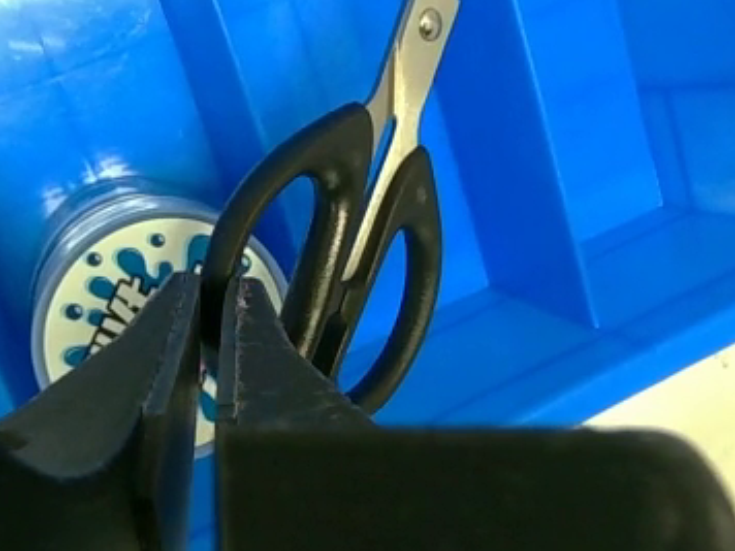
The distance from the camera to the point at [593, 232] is 13 inches.
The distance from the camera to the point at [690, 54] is 11 inches.
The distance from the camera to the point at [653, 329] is 10 inches.
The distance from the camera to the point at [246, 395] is 4 inches.
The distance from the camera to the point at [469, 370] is 10 inches.
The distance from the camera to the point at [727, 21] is 11 inches.
